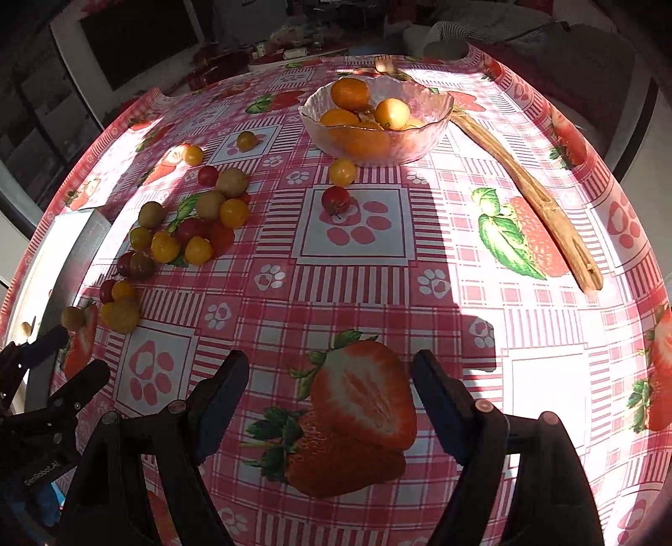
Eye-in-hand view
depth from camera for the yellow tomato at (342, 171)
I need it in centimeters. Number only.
17.1
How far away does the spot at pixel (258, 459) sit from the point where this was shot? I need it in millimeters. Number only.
106
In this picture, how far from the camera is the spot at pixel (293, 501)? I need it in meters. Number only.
0.094
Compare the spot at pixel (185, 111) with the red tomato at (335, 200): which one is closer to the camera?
red tomato at (335, 200)
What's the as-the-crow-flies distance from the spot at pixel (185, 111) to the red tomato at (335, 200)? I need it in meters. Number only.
0.470
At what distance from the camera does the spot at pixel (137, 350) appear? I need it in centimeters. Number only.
14.4
